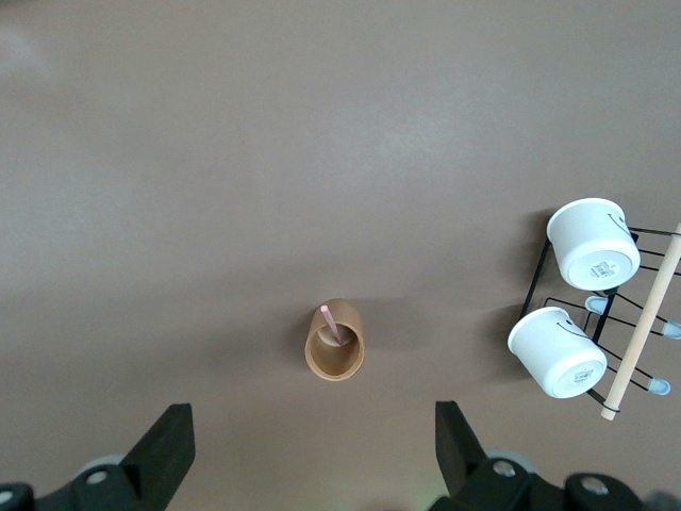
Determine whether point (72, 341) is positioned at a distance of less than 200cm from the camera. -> Yes
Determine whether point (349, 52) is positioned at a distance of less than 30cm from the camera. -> No
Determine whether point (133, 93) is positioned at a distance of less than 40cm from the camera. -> No
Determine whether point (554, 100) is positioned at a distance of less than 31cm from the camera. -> No
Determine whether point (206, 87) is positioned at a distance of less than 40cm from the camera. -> No
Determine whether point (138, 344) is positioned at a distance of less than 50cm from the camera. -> No
